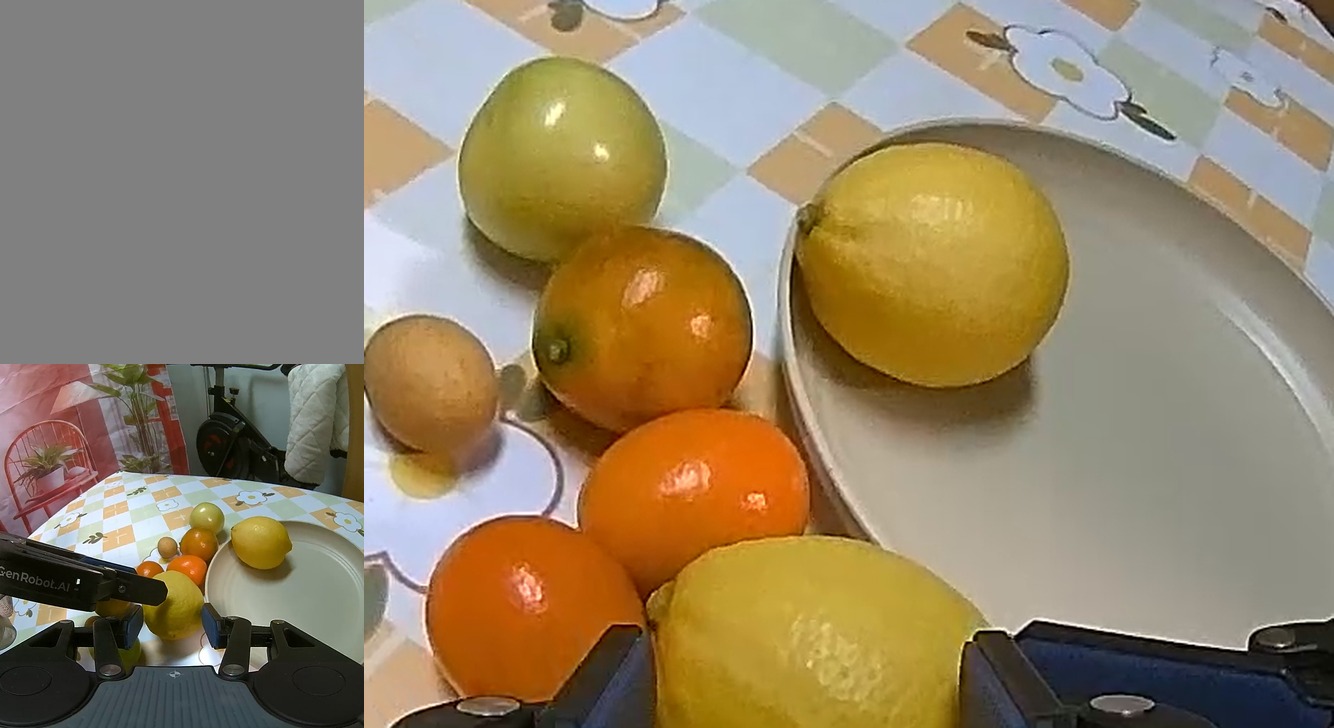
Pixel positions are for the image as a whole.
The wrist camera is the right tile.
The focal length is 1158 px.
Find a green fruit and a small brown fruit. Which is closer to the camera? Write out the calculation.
Green fruit: pixel (563, 154), depth ≈ 23.8 cm
Small brown fruit: pixel (428, 385), depth ≈ 21.0 cm
Comparison: 21.0 < 23.8
Answer: small brown fruit
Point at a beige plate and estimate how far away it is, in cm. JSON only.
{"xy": [1213, 451], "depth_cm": 29.9}
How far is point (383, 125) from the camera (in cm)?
27.5
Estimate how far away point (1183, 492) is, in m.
0.286
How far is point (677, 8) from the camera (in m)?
0.356
